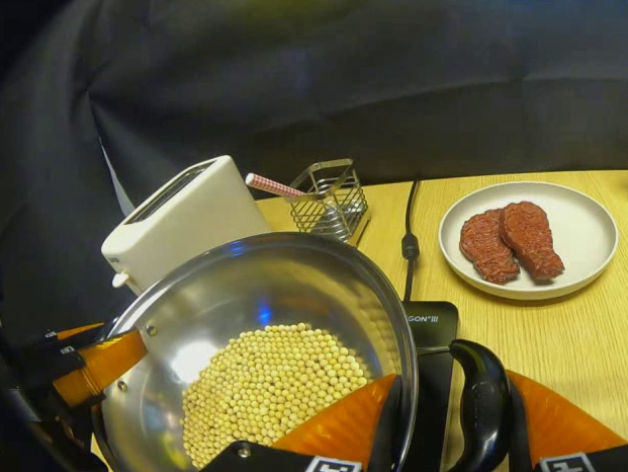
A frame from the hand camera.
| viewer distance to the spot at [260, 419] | 19 cm |
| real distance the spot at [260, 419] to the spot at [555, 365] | 23 cm |
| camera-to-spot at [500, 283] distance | 27 cm |
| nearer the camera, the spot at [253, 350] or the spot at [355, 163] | the spot at [253, 350] |
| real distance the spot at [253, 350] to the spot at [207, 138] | 50 cm |
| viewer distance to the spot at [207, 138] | 60 cm |
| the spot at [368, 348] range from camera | 19 cm |
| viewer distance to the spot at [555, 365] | 19 cm |
